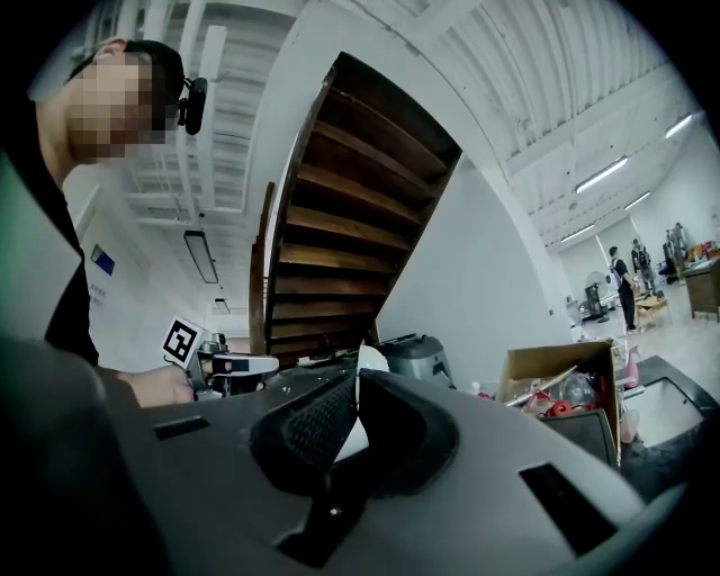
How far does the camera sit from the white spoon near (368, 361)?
Approximately 0.130m.
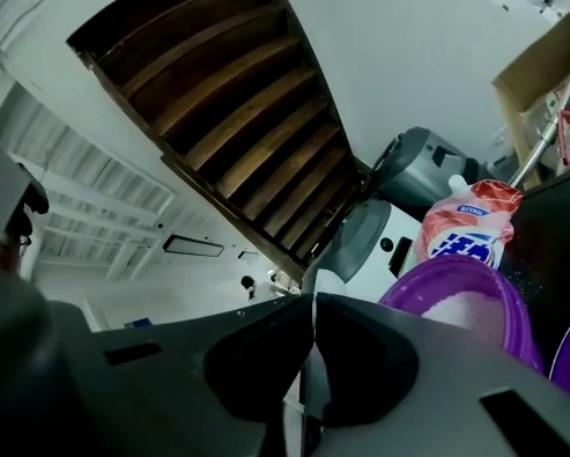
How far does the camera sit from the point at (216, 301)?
Approximately 2.652m.
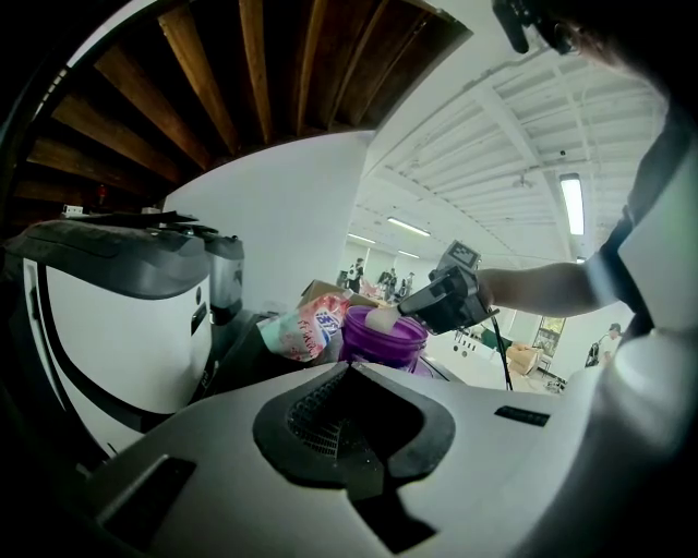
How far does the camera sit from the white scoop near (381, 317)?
Approximately 0.270m.
